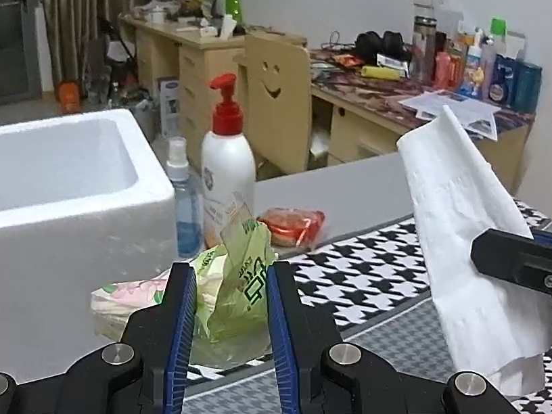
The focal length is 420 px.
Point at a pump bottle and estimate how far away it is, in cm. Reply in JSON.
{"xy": [228, 155], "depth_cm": 36.1}
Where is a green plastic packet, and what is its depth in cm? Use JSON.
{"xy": [235, 291], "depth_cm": 10.7}
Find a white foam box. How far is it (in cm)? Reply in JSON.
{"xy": [44, 210], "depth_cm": 22.1}
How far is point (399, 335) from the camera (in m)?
0.33
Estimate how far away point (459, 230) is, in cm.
15.3
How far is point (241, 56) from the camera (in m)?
1.49
